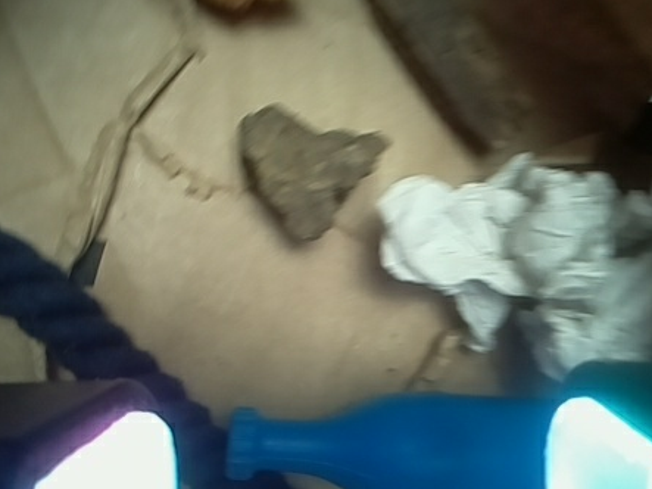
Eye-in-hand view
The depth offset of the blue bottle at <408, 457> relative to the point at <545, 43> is -3.2 centimeters.
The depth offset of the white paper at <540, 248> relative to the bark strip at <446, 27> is -2.3 centimeters.
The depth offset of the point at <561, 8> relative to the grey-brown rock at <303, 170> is 2.1 centimeters.
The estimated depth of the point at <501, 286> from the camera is 12.1 centimeters.
